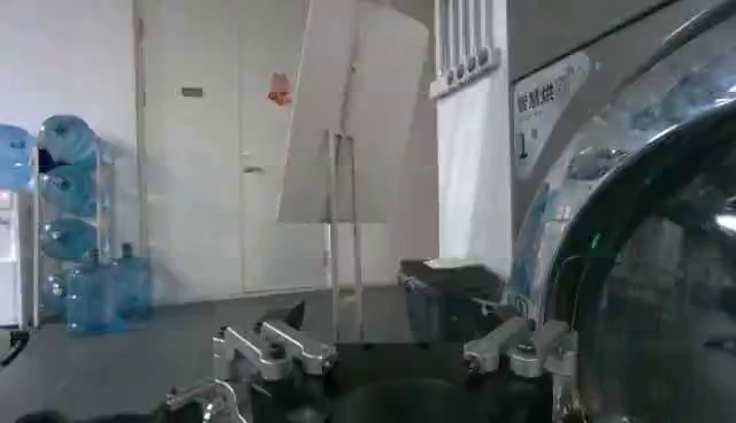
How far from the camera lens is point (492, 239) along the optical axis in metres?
1.756

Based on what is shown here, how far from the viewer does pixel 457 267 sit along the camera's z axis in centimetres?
192.6
